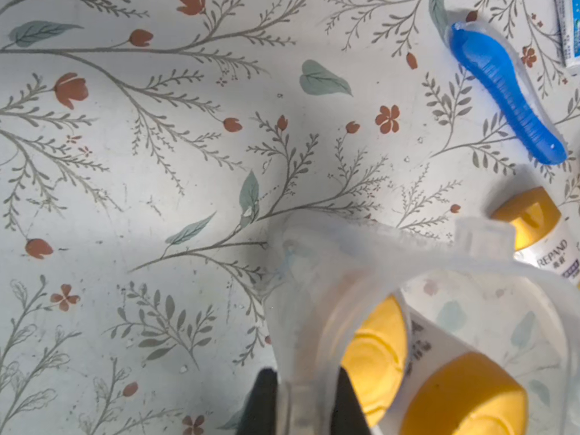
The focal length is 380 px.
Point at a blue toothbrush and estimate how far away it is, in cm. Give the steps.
Pixel: (483, 53)
Edge pixels: (460, 23), (566, 159)
Span in pixels = sqrt((566 - 460)**2 + (159 - 23)**2) = 172 px
Physical span ~ 10.6 cm
Depth = focal length * physical span / span in pixels = 380 * 10.6 / 172 = 23.4 cm
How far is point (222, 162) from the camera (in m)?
0.206
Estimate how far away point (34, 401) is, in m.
0.187
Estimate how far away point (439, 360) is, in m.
0.120
